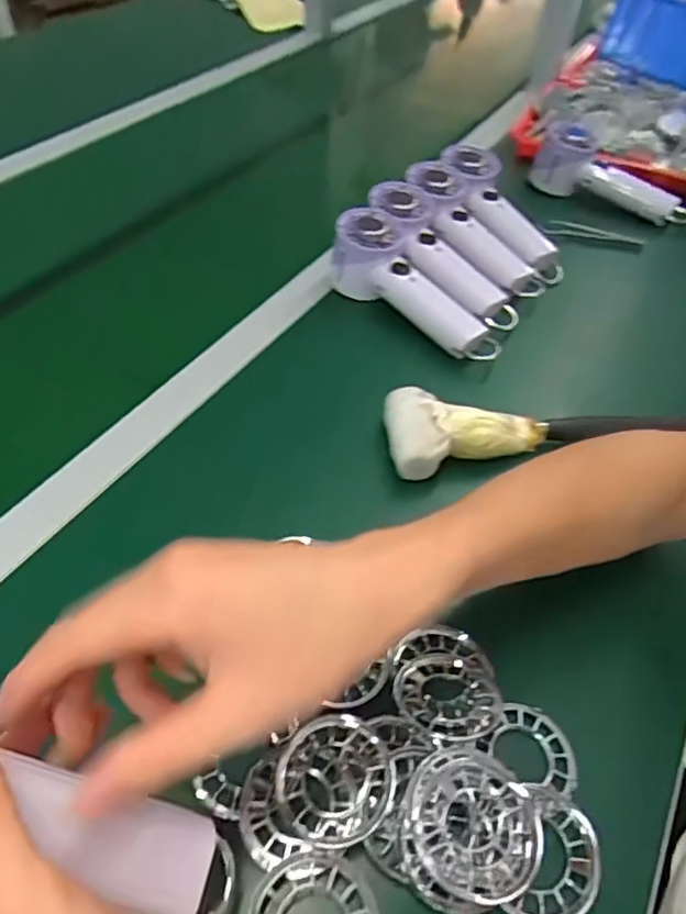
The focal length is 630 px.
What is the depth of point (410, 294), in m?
0.551
